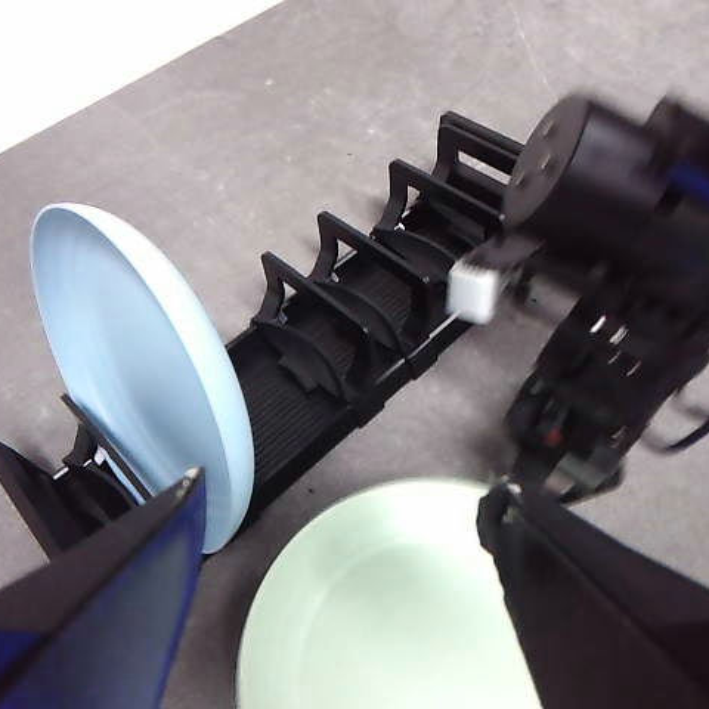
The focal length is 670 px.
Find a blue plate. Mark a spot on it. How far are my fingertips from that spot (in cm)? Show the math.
Where the fingertips would meet: at (346, 491), depth ≈ 13.3 cm
Blue plate: at (139, 355), depth ≈ 39.3 cm
Forward = object depth - fingertip depth = 39.3 - 13.3 = 26.0 cm
Right of the fingertips ≈ -12.1 cm
Down from the fingertips ≈ -2.7 cm
Distance = √(forward² + right² + down²) = √(26.0² + (-12.1)² + (-2.7)²) = 28.8 cm
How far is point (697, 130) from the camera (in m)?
0.25
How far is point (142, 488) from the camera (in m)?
0.39
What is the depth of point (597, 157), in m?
0.25
